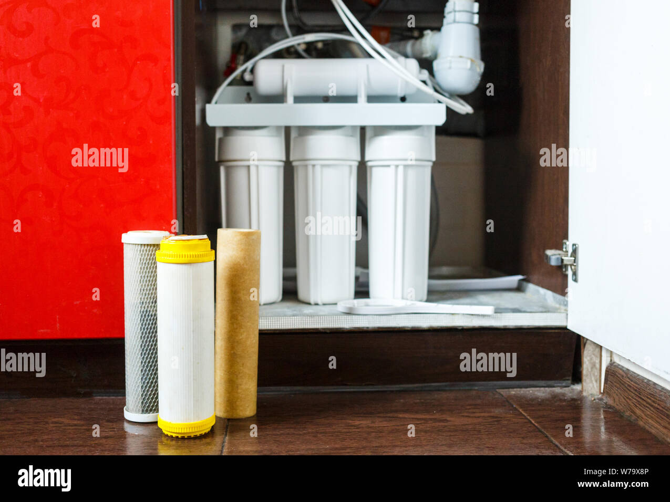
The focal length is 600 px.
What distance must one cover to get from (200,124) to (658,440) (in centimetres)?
86

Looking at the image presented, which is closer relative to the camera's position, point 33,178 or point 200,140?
point 33,178

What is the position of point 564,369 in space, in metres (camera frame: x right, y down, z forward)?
(0.38, 0.20, 1.01)

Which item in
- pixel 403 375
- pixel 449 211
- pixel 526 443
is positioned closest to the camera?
pixel 526 443

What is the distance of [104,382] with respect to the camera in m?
0.96

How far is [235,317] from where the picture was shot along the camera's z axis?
86 cm

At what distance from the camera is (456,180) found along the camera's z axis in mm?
1497

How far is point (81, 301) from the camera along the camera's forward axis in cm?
93

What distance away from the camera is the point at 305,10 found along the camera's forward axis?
1.41m

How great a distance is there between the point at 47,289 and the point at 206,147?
452mm

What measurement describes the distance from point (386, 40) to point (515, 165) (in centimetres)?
40

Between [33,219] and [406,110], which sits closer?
[33,219]

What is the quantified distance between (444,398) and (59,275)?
63 centimetres

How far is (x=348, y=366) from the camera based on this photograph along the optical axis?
0.99 m

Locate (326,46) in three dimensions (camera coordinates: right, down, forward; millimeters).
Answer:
(-20, -457, 1351)

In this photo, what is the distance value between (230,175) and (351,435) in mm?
546

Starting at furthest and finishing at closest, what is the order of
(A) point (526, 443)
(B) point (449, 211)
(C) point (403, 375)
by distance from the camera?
(B) point (449, 211) > (C) point (403, 375) > (A) point (526, 443)

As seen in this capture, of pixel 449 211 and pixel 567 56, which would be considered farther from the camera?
pixel 449 211

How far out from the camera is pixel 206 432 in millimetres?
812

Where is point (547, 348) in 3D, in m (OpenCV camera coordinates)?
(0.35, 0.16, 1.01)

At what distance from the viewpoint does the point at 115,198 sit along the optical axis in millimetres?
920

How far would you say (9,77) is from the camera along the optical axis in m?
0.90

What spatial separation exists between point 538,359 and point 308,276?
43cm
